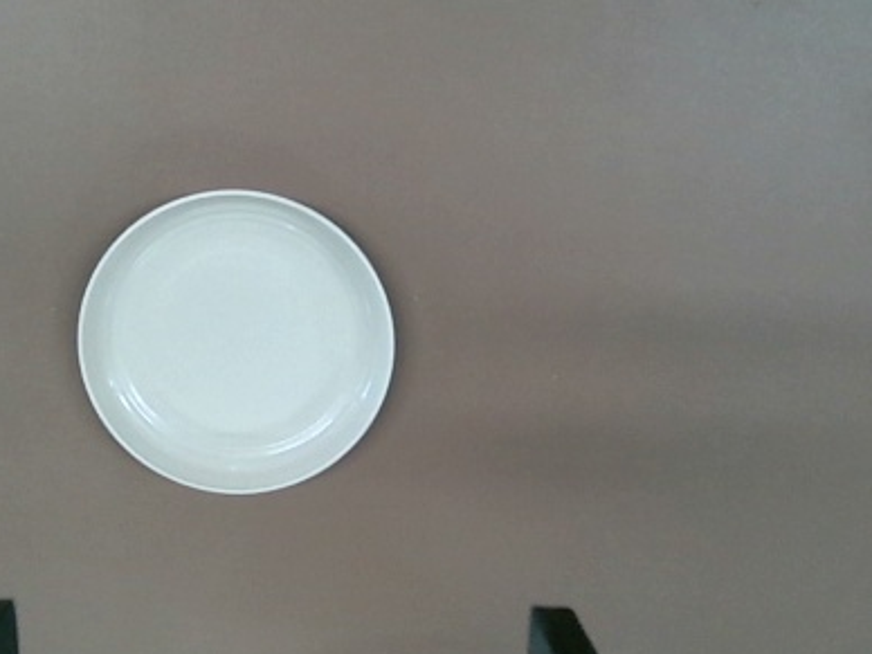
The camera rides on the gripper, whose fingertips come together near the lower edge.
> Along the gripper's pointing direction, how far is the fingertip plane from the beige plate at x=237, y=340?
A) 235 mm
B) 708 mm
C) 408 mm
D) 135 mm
C)
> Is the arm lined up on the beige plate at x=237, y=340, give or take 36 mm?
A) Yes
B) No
B)
